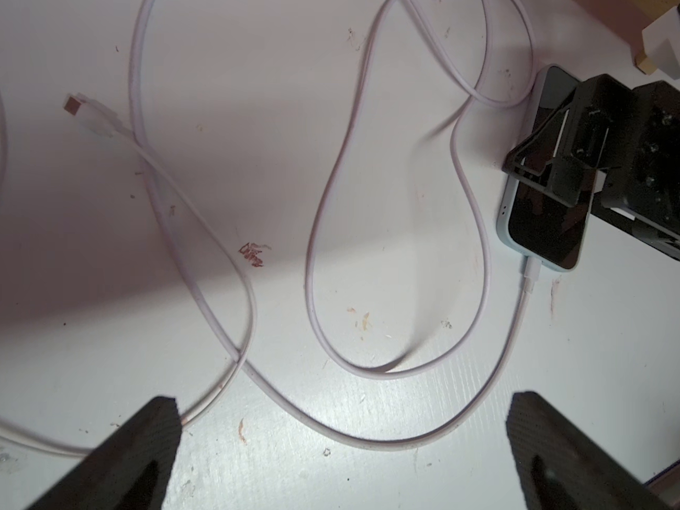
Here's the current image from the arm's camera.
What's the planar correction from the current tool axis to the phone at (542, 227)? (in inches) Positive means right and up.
[6, -2]
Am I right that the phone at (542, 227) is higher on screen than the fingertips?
yes
